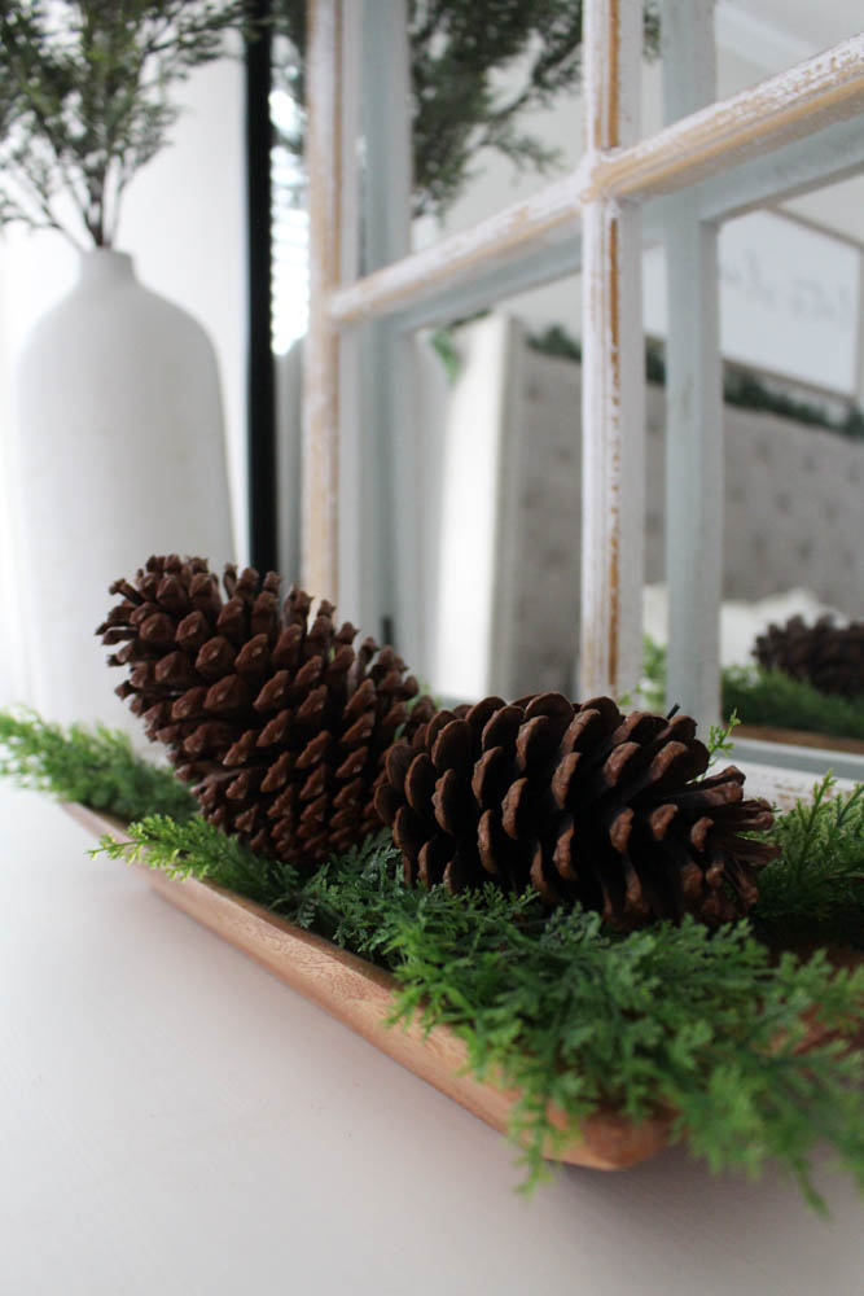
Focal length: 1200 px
Q1. Estimate the depth separation of the white ceramic vase @ [110, 471] relative to the wooden tray @ [375, 1006]. (Unit: millimeters) Return JSON.
A1. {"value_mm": 436}

Q2. Compute the depth of the large brown pinecone @ [574, 810] in camera coordinates. (Unit: millimeters) Return JSON.
A2. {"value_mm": 508}

Q3. Work out how far the spot at pixel [227, 1087] is from the camera's viewpoint. (Unit: millimeters) Return JSON.
A3. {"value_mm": 524}

Q4. Give me the depth of the spot at pixel [525, 824]. (Unit: millimeters) Return JSON.
A4. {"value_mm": 515}

Q5. What is the direct line distance between the large brown pinecone @ [574, 810] and the white ceramic vase @ [110, 471], in millimeters? Return JSON.
A5. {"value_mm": 559}

Q6. Depth-wise, the spot at pixel [17, 1108] or the spot at pixel [397, 447]: which comes first? Return JSON.
A6. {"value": "spot at pixel [17, 1108]"}

